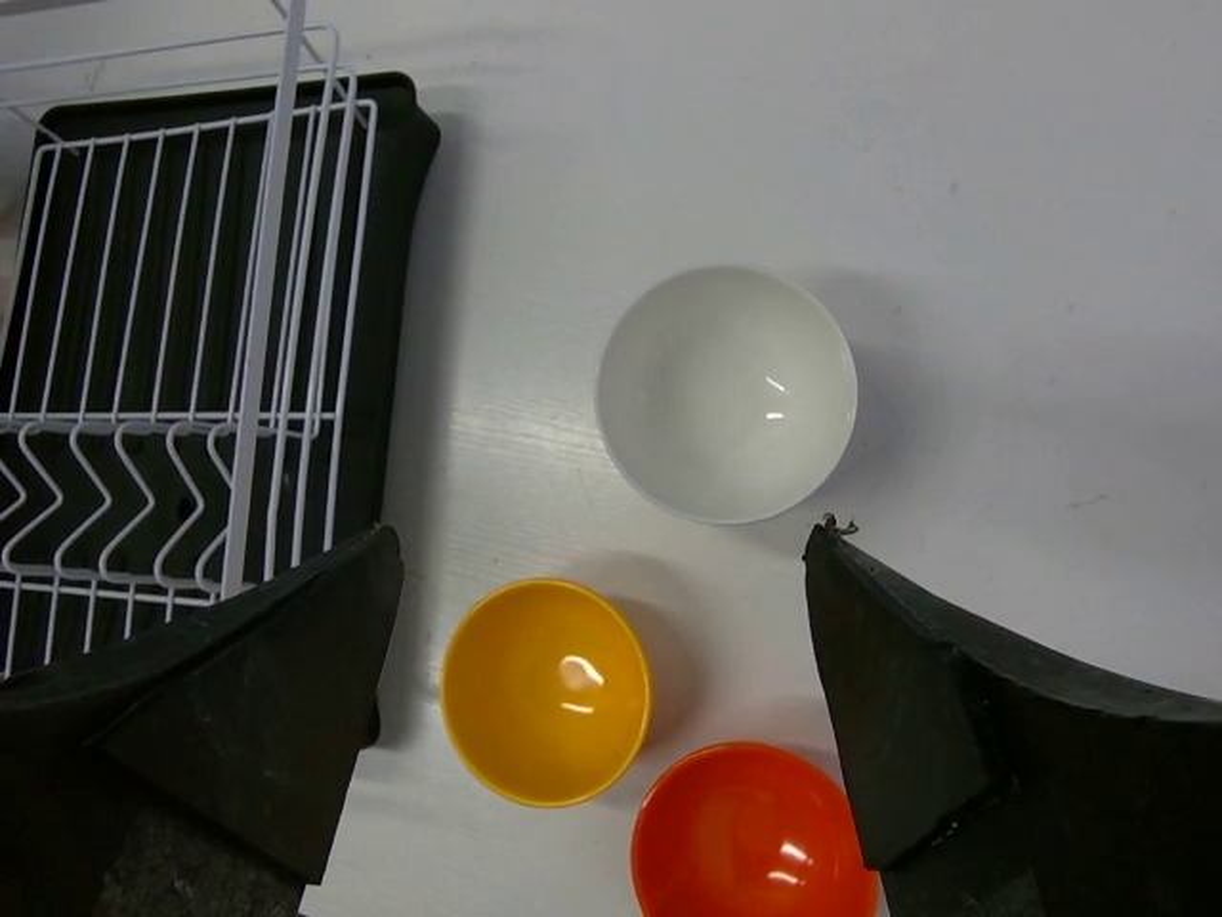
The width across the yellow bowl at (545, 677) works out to 10.8 centimetres.
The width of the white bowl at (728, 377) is 11.7 centimetres.
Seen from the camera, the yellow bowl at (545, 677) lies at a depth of 41.2 centimetres.
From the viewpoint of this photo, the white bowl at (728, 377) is 39.8 centimetres away.
